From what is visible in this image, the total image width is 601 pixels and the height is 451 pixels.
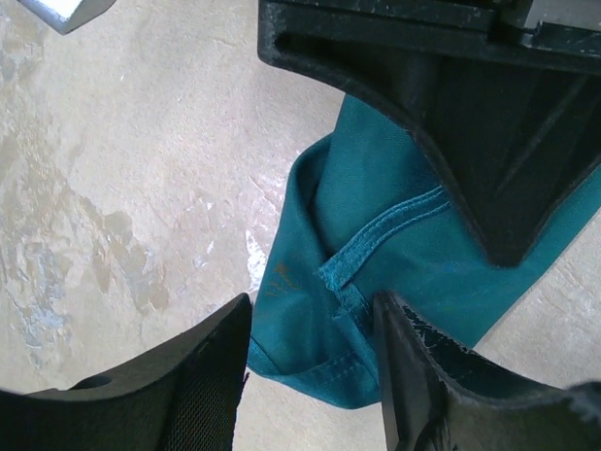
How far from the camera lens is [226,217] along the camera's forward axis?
0.205 meters

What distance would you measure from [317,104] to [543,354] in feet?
0.463

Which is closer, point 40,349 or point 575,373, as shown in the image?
point 575,373

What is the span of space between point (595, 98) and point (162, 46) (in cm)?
18.1

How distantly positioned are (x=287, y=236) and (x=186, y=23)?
0.111 m

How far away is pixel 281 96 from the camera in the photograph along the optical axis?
185 mm

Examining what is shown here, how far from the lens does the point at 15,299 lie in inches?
10.57

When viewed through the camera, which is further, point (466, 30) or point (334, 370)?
point (334, 370)

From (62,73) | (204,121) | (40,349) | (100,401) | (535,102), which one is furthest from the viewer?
(40,349)

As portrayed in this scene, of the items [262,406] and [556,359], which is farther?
[262,406]

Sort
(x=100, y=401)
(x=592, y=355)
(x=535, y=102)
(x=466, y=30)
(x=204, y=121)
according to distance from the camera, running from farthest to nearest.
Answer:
(x=204, y=121), (x=592, y=355), (x=535, y=102), (x=466, y=30), (x=100, y=401)

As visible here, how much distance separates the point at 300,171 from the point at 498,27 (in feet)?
0.321

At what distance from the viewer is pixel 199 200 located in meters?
0.209

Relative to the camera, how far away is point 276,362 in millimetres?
162

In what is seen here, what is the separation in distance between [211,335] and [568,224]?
133 millimetres

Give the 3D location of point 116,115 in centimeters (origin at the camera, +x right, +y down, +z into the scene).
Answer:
(-9.1, -5.5, 21.8)

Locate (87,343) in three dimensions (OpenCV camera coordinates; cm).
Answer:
(-12.3, 6.9, 25.3)

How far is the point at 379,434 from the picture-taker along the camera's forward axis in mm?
195

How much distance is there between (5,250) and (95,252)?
2.70 inches

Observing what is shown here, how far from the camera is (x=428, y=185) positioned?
15.3 centimetres

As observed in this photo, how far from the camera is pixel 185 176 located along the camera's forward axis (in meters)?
0.209

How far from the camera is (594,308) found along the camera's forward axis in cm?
15.2

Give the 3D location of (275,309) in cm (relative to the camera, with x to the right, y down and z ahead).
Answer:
(-1.0, 3.3, 16.5)
